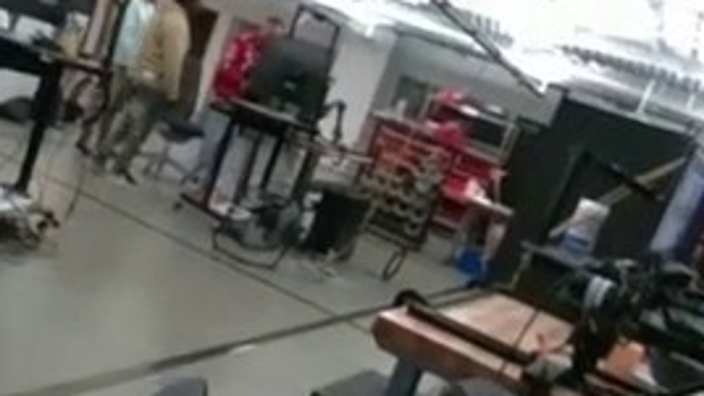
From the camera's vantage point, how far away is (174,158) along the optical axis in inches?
237.96

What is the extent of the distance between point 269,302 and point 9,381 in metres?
2.32

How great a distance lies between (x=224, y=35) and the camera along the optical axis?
18.711ft

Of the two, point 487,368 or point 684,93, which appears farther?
point 684,93

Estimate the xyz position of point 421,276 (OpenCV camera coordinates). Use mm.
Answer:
(446, 528, 5684)

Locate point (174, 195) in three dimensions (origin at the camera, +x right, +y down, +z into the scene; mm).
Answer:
(-1313, -16, 6198)

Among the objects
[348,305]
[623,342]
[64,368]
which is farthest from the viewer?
[348,305]

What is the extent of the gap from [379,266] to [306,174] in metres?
0.89

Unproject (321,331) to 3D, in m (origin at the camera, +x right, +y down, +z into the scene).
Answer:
(-0.170, 0.724, 4.550)

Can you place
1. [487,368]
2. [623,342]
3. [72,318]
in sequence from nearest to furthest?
1. [487,368]
2. [623,342]
3. [72,318]

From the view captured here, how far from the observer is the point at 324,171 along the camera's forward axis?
5.85 m

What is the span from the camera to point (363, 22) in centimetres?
575.4

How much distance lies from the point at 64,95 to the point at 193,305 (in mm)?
1368

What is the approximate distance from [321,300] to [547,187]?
2.08 m

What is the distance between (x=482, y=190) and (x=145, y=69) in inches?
88.54

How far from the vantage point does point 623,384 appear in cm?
181.9

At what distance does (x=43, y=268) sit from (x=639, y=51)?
12.290 ft

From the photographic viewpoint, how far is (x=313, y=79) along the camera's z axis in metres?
5.68

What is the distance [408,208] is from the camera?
5.73 metres

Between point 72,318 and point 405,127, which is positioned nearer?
point 72,318

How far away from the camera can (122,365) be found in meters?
3.21

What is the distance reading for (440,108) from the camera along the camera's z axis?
18.822 feet

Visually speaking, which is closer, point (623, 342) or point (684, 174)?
point (623, 342)
